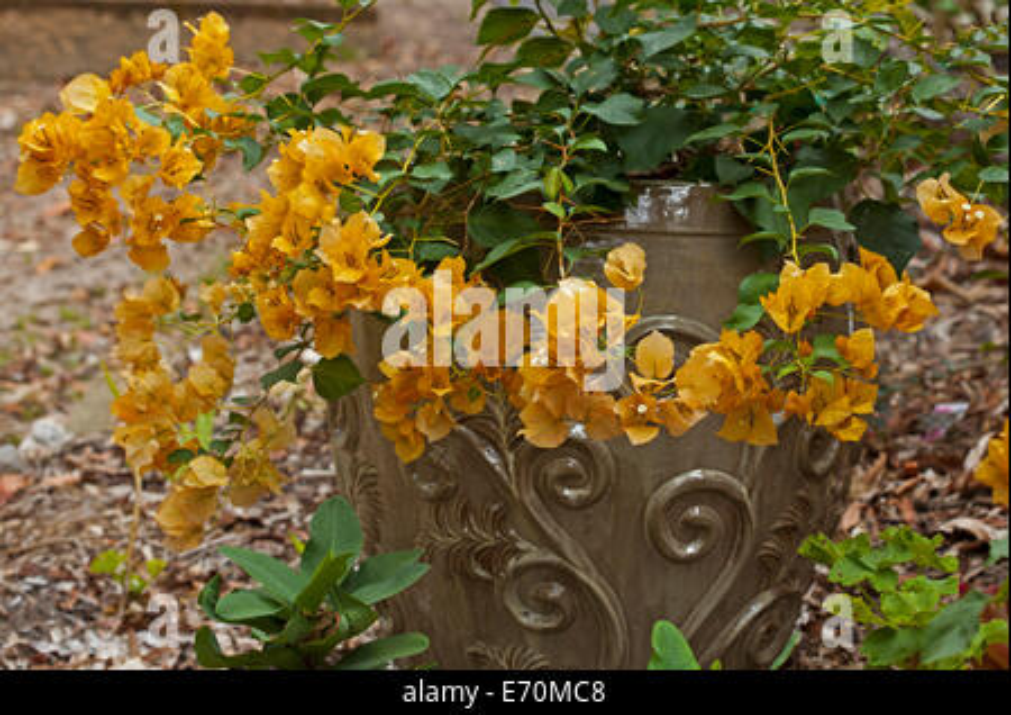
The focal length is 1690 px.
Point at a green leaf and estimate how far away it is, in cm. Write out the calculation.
Location: (385, 653)
Edge pixels: (338, 666), (427, 639)
Apparent size = √((427 − 338)² + (666 − 639)²) = 93 px
Actual size ≈ 6.8 cm
Distance from the camera = focal length × actual size ÷ apparent size = 1690 × 6.8 ÷ 93 = 123.6 cm
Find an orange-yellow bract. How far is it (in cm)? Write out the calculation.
Location: (960, 216)
Edge pixels: (920, 183), (989, 243)
Apparent size = √((989 − 920)² + (243 − 183)²) = 91 px
Actual size ≈ 6.7 cm
Distance from the camera = focal length × actual size ÷ apparent size = 1690 × 6.7 ÷ 91 = 124.4 cm
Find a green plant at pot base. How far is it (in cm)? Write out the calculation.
Location: (313, 601)
Edge pixels: (196, 635), (427, 569)
Apparent size = √((427 − 196)² + (635 − 569)²) = 240 px
Actual size ≈ 17.4 cm
Distance from the camera = focal length × actual size ÷ apparent size = 1690 × 17.4 ÷ 240 = 122.5 cm
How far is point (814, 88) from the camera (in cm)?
133.0
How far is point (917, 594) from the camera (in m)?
1.203
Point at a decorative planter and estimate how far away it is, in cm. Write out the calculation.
Location: (603, 502)
Edge pixels: (392, 614), (796, 421)
Apparent size = √((796 − 392)² + (614 − 421)²) = 448 px
Actual size ≈ 36.8 cm
Distance from the camera = focal length × actual size ÷ apparent size = 1690 × 36.8 ÷ 448 = 138.8 cm
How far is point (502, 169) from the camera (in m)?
1.262
